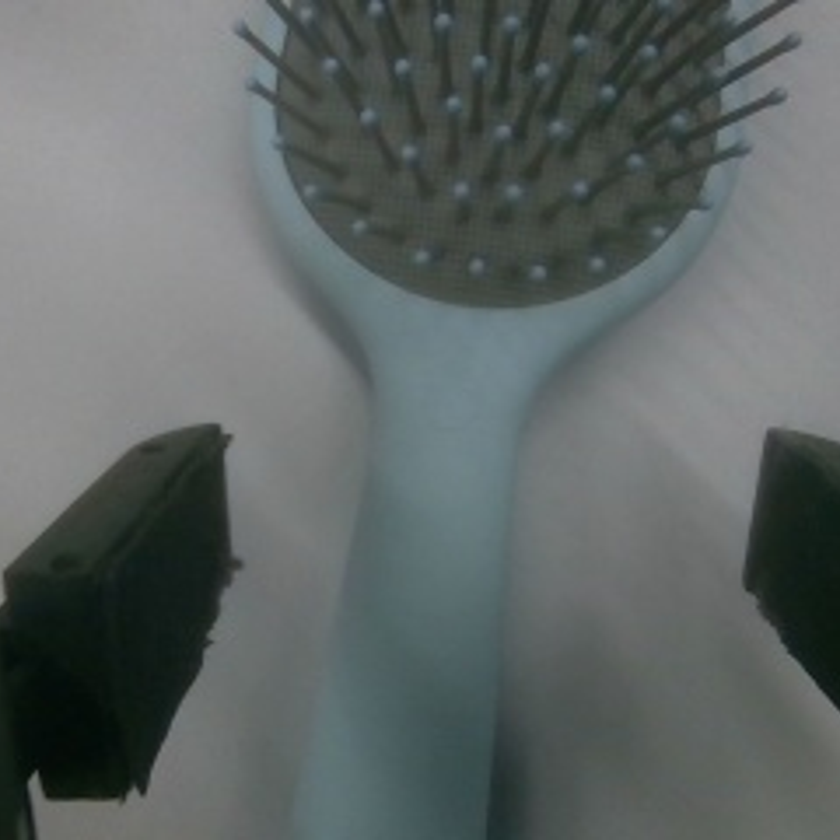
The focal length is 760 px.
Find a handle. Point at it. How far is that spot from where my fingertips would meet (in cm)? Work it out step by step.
Where the fingertips would meet: pixel (478, 464), depth ≈ 11.2 cm
Handle: pixel (397, 775), depth ≈ 10.3 cm
Forward = object depth − fingertip depth = 10.3 − 11.2 = -0.9 cm
Right of the fingertips ≈ -1.2 cm
Down from the fingertips ≈ 4.2 cm
Straight-line distance = √(forward² + right² + down²) = √((-0.9)² + (-1.2)² + 4.2²) = 4.5 cm
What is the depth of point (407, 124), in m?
0.082
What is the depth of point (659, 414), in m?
0.122
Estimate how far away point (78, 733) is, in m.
0.062
